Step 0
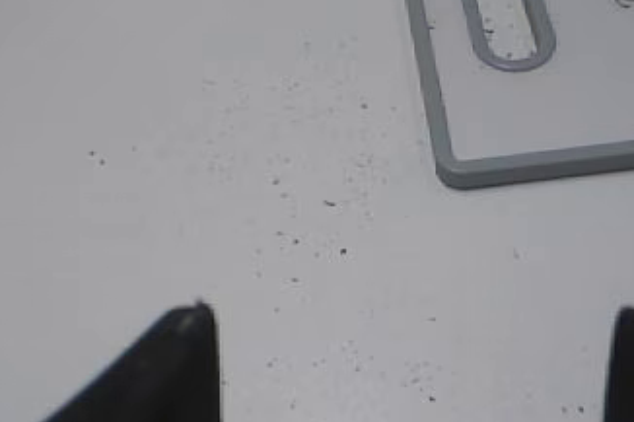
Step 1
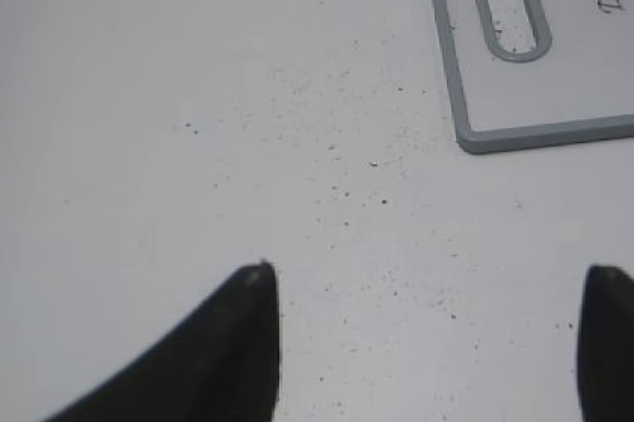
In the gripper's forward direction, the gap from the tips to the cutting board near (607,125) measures 284 mm.
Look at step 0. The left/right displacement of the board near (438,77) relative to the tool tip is 17 mm to the right.
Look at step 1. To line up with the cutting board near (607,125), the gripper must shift right.
